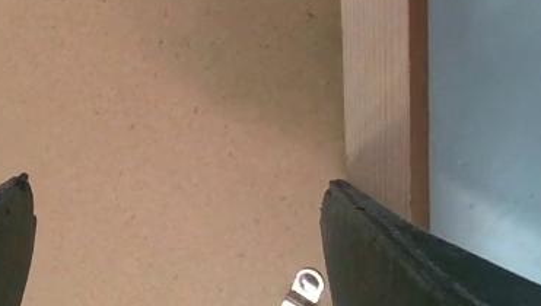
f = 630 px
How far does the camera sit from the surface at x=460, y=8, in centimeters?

Around 14.6 centimeters.

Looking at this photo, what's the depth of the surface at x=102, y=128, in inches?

The depth is 7.5 inches.

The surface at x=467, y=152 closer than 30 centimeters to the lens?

yes

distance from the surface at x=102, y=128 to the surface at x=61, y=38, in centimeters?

Estimated: 3.1 centimeters.

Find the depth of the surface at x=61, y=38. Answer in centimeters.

It's 18.9 centimeters away.

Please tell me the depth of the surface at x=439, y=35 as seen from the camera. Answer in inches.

I'd estimate 5.9 inches.

